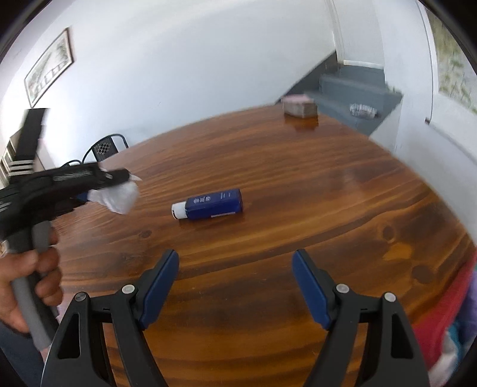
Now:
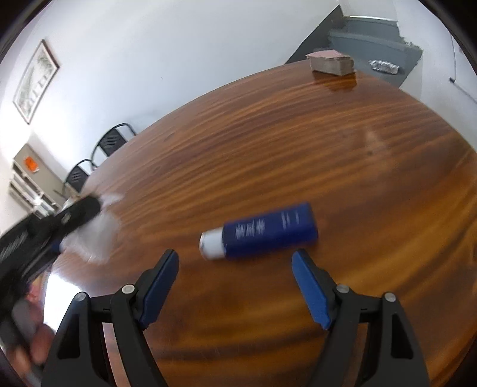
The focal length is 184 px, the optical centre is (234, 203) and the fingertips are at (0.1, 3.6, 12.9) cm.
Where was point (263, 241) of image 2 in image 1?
[209, 207]
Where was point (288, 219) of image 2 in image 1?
[224, 195]
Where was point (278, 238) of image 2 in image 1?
[217, 205]
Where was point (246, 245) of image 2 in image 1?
[199, 209]
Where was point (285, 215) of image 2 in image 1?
[223, 193]
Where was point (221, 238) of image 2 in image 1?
[185, 205]
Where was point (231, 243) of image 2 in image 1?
[191, 207]
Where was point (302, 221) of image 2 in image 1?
[231, 196]
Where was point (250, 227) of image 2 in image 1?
[202, 199]
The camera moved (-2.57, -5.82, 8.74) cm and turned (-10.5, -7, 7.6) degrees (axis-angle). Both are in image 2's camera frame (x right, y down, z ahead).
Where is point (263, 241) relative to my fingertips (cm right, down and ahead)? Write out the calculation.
Same point in image 1: (209, 207)
Lens distortion: small
With the camera's turn undone = (209, 207) rotated by (10.5, 7, -7.6) degrees = (230, 175)
Shift in y = 175 - 241 = -66 px
Pixels from centre = 175 - 203 = -28 px
Depth = (focal length * move down - pixels from centre * move ahead) / shift = (184 * (-5.82) - (-28) * 8.74) / (-66) = (-1070.88 - (-244.72)) / (-66) = -826.16 / (-66) = 12.5 cm
Right of the camera = (x - centre x) * depth / focal length = (263 - 234) * 12.5 / 184 = 2.0 cm
Down from the camera = (y - centre y) * depth / focal length = (241 - 203) * 12.5 / 184 = 2.6 cm
Offset = (right, down, depth) - fingertips = (2.0, 2.6, 12.5) - (0.1, 3.6, 12.9) = (1.9, -1.0, -0.4) cm
Is that point where the fingertips would close? maybe
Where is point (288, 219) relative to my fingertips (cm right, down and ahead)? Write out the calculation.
Same point in image 1: (224, 195)
Lens distortion: small
With the camera's turn undone = (224, 195) rotated by (10.5, 7, -7.6) degrees = (243, 161)
Shift in y = 161 - 219 = -58 px
Pixels from centre = 161 - 203 = -42 px
Depth = (focal length * move down - pixels from centre * move ahead) / shift = (184 * (-5.82) - (-42) * 8.74) / (-58) = (-1070.88 - (-367.08)) / (-58) = -703.8 / (-58) = 12.1 cm
Right of the camera = (x - centre x) * depth / focal length = (288 - 234) * 12.1 / 184 = 3.6 cm
Down from the camera = (y - centre y) * depth / focal length = (219 - 203) * 12.1 / 184 = 1.1 cm
Offset = (right, down, depth) - fingertips = (3.6, 1.1, 12.1) - (0.1, 3.6, 12.9) = (3.5, -2.5, -0.8) cm
Is that point where the fingertips would close? no
